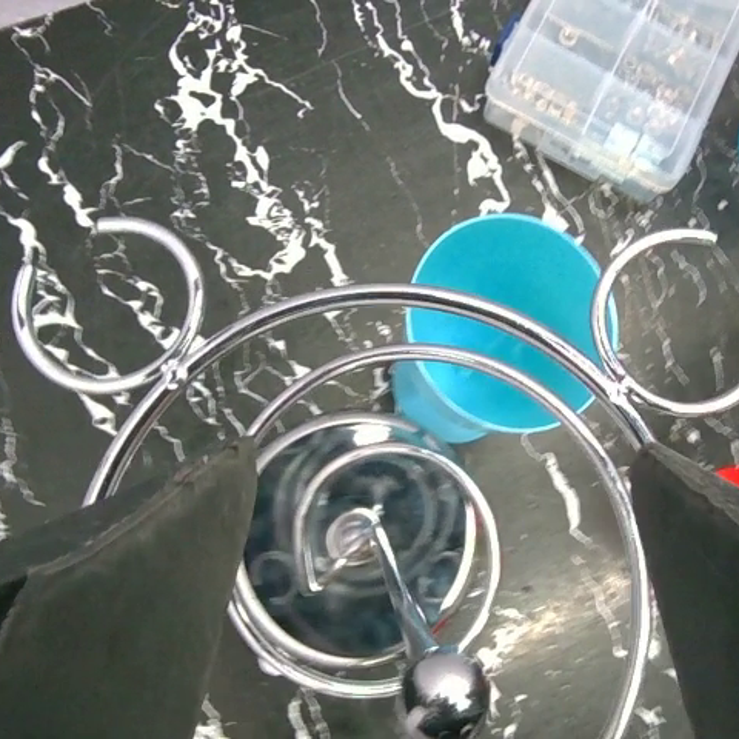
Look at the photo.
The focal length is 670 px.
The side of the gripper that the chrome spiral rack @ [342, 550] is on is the left.
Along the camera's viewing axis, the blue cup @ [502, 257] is 281mm out.
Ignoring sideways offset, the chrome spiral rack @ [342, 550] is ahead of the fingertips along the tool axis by 83mm.
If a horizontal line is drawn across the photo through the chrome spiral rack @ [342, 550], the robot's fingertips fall above it.
